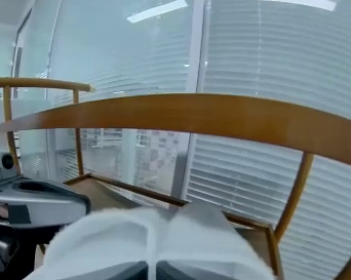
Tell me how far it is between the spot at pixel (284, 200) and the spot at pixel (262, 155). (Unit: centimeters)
About 14.3 cm.

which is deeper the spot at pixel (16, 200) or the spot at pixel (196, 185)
The spot at pixel (196, 185).

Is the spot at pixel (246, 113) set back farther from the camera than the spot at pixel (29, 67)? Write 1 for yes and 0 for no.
0

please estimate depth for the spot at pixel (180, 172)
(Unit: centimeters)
Roughly 48.4 cm from the viewpoint.

